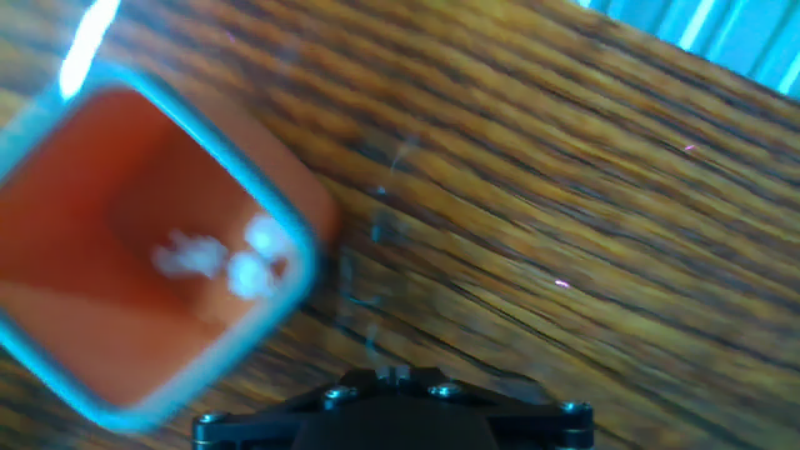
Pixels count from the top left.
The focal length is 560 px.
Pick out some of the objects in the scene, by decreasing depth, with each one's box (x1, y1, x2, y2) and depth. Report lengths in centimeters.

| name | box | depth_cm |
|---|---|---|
| small white object | [152, 230, 228, 279] | 37.7 |
| small white object | [228, 251, 276, 300] | 37.6 |
| small white object | [245, 215, 290, 261] | 37.2 |

